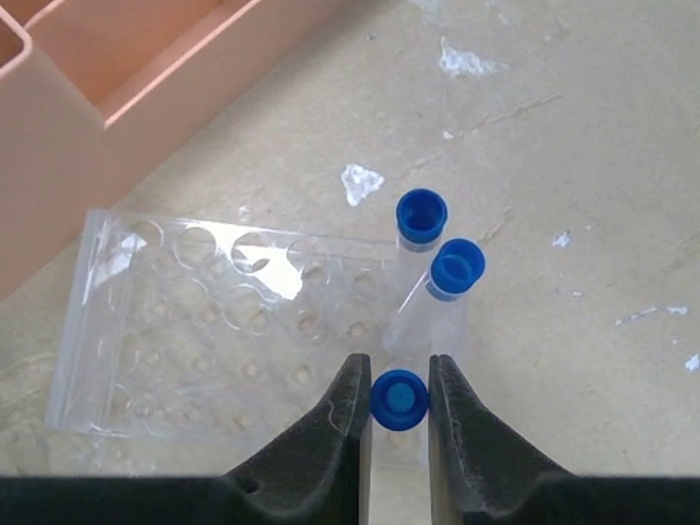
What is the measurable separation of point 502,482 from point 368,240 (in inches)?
7.23

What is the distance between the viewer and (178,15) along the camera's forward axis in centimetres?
25.1

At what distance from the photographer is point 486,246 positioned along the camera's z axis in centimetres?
25.1

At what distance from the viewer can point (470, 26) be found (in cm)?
27.5

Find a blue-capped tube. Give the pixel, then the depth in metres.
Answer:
[399, 398], 0.132 metres

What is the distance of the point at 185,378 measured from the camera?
24.2cm

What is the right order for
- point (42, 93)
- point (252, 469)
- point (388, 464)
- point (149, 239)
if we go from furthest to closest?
1. point (149, 239)
2. point (388, 464)
3. point (42, 93)
4. point (252, 469)

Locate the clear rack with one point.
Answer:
(217,329)

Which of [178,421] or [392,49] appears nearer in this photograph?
[178,421]

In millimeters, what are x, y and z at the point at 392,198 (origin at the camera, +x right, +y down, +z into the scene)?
(18, -26, 257)

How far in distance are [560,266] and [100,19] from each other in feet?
0.624

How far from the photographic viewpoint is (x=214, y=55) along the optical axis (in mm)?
237

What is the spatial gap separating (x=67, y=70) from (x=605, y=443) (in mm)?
238

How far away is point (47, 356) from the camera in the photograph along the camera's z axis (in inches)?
9.74

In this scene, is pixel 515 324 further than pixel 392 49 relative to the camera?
No

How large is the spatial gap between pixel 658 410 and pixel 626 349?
2.6 cm

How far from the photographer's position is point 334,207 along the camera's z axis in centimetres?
25.7

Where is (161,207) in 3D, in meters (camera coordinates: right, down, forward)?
(-0.074, -0.021, 0.260)

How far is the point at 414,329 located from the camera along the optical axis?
23.1 cm
